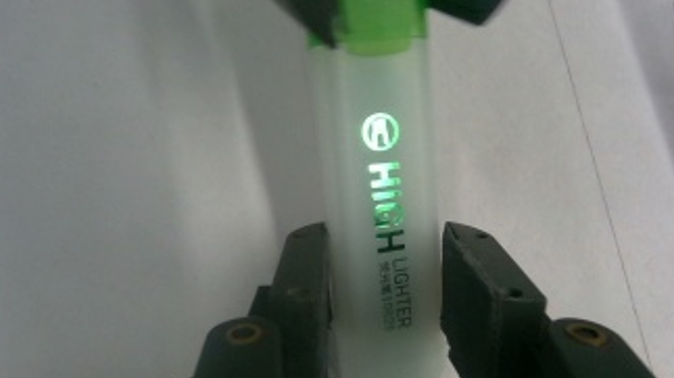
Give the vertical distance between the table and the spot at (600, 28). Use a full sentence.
The spot at (600, 28) is 0 millimeters above the table.
